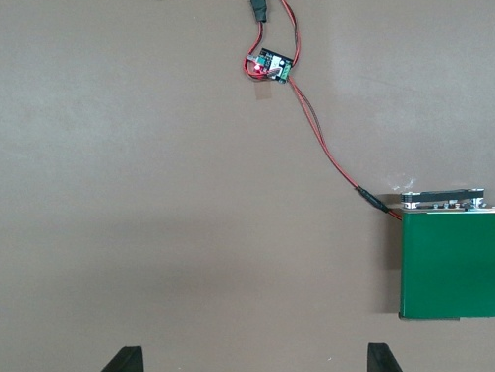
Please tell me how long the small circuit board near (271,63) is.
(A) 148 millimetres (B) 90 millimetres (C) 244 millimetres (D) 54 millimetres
(D)
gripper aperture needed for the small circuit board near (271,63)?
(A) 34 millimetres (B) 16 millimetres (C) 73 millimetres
(A)
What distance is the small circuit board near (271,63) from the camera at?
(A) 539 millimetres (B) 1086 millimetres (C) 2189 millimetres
(A)
